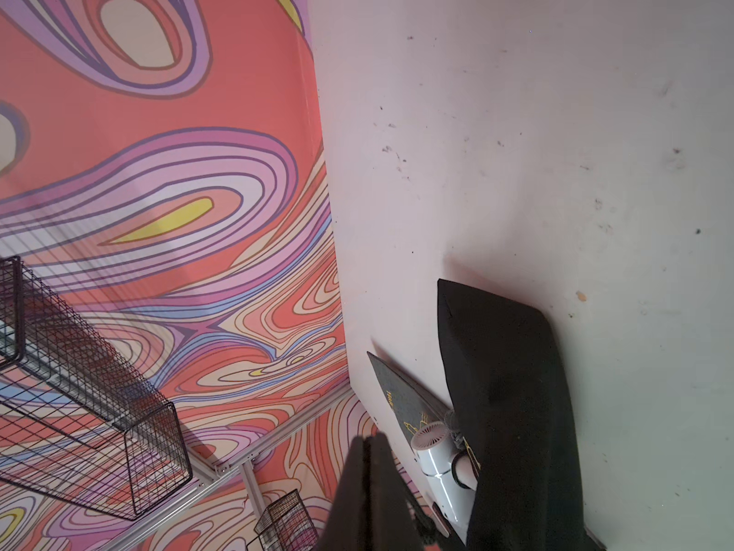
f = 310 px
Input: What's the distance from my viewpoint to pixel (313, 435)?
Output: About 0.984m.
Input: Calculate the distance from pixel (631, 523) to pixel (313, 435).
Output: About 0.869m.
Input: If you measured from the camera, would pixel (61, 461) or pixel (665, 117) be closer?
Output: Pixel (665, 117).
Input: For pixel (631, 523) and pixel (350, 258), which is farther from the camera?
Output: Pixel (350, 258).
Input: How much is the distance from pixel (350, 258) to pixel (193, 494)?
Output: About 0.816m.
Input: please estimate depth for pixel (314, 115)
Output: About 0.453m.
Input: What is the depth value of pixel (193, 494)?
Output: About 0.872m.
